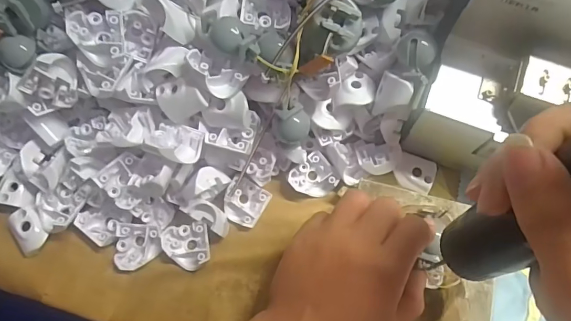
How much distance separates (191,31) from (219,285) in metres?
0.176

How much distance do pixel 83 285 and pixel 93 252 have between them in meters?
0.024

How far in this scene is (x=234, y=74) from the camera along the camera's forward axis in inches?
10.47

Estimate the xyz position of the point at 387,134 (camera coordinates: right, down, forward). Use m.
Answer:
(0.072, -0.018, 0.295)

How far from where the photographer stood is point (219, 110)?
0.276m

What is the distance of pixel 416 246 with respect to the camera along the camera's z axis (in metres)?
0.227

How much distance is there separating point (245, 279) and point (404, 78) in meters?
0.179

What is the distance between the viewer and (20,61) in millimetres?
274

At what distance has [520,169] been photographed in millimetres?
132

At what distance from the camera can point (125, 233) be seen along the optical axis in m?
0.300

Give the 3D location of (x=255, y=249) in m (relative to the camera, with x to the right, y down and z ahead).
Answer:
(-0.022, 0.065, 0.310)

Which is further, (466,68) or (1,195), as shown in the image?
(1,195)

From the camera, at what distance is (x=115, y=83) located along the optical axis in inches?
10.79

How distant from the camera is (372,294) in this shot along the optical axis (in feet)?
0.710

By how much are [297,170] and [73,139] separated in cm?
16.0

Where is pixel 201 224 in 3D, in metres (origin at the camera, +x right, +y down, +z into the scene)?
(-0.059, 0.045, 0.300)

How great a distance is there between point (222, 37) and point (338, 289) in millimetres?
160

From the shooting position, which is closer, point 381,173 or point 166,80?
point 166,80

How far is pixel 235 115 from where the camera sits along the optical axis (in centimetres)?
27.4

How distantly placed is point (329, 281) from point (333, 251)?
0.016 m
